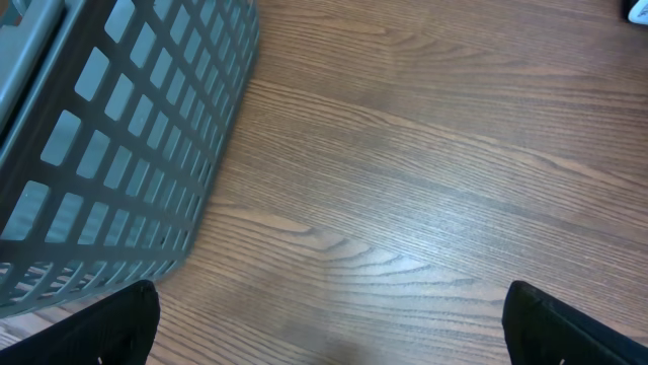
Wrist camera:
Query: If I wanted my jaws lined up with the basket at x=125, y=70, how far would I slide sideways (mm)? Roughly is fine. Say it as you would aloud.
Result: Left: one hundred thirteen millimetres.
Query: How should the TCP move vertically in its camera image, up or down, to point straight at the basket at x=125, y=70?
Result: Up.
